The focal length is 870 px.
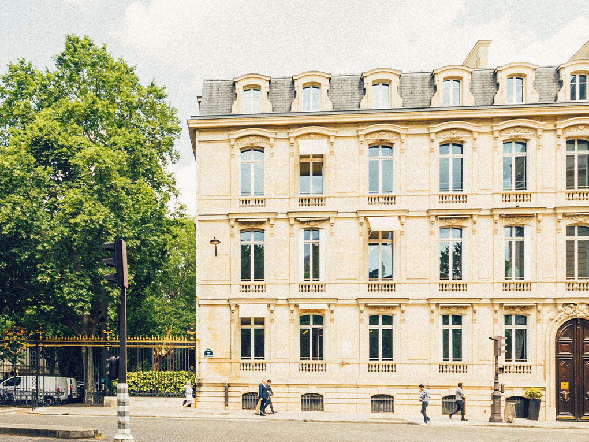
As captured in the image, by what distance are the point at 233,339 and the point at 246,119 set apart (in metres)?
8.16

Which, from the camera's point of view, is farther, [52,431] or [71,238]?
[71,238]

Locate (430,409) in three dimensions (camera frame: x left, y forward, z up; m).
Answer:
(-4.84, 31.04, -6.73)

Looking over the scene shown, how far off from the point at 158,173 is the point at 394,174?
37.2ft

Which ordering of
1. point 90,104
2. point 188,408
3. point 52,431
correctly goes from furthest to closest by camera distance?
point 90,104, point 188,408, point 52,431

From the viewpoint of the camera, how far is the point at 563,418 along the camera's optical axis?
3093 cm

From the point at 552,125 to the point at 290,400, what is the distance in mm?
13786

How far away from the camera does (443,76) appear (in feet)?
106

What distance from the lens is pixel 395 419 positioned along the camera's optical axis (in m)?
28.6

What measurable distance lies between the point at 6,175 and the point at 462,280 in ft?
58.8

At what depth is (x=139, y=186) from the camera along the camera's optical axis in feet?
118

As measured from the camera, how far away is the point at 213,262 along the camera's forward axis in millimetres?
32454

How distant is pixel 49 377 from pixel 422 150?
1626 cm

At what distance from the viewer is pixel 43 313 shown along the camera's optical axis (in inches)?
1424

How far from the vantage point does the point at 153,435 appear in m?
20.5

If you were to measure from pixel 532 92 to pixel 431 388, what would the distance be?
37.2 ft

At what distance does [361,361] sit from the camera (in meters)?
31.6

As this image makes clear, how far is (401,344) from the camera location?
104 ft

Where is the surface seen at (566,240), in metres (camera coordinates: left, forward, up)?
(-9.81, 31.48, -0.69)

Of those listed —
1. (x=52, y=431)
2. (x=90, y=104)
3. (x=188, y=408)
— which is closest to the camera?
(x=52, y=431)

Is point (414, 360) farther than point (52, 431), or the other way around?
point (414, 360)

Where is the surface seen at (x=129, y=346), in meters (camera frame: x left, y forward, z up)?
(6.21, 32.53, -4.73)

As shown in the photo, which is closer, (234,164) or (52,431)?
(52,431)
